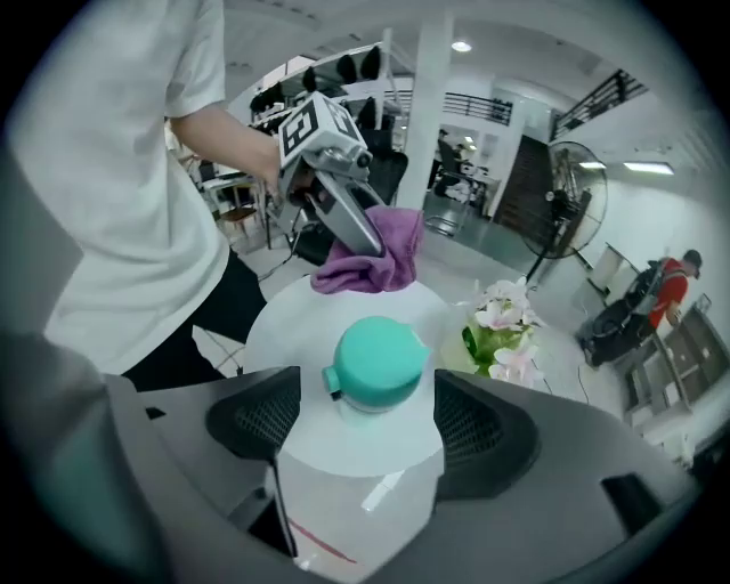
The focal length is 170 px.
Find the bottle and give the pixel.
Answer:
(371,376)

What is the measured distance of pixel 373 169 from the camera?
1.059m

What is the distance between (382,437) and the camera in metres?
0.237

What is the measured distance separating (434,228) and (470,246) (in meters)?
0.480

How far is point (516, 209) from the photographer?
8.388 ft

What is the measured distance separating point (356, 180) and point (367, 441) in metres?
0.398

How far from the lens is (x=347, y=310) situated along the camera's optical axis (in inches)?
16.77

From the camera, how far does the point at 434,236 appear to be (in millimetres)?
1830

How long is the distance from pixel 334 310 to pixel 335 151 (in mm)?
339

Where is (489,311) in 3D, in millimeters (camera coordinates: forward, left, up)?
(244, -200, -43)

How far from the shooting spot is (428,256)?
6.530 ft

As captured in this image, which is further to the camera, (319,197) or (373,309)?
(373,309)

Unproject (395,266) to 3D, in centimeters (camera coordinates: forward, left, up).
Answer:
(16.1, -2.7, 1.8)

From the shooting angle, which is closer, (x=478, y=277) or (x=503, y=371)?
(x=503, y=371)

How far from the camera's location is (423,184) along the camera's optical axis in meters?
1.634

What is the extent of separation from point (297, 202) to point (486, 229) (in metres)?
2.925

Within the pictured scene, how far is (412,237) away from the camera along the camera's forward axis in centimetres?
15.9

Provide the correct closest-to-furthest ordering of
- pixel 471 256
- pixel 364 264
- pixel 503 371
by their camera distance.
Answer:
pixel 364 264
pixel 503 371
pixel 471 256
